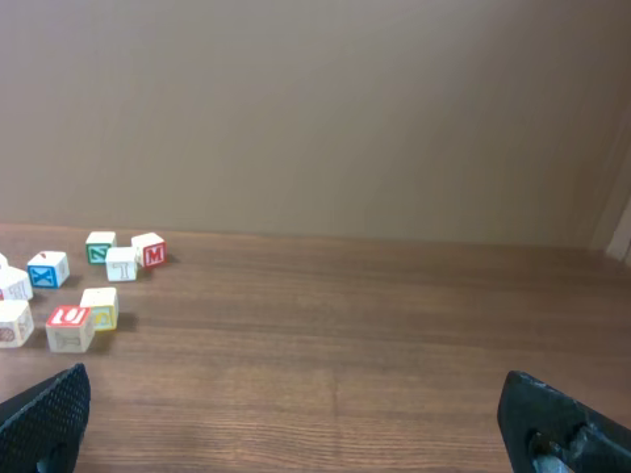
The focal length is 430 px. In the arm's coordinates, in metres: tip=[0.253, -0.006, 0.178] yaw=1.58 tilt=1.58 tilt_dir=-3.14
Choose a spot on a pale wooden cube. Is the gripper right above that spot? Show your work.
Pale wooden cube: pixel (7, 326)
Where the gripper would land: below the picture
Offset right in the picture ≈ -0.239 m
Offset up in the picture ≈ 0.231 m
Picture right, in the arm's axes = (cos(yaw), sin(yaw)) = (cos(1.58), sin(1.58)) = (-0.009, 1.000)
Picture up, in the arm's axes = (-sin(yaw), cos(yaw)) = (-1.000, -0.009)
Move = offset right × picture right + offset up × picture up = -0.239 × (-0.009, 1.000) + 0.231 × (-1.000, -0.009) = (-0.229, -0.241) m
New position = tip + move = (0.253, -0.006) + (-0.229, -0.241) = (0.024, -0.247) m
Length of the move = √((-0.229)² + (-0.241)²) = 0.332 m
Lined up (within 0.02 m)? 0.332 ≥ 0.02, so no
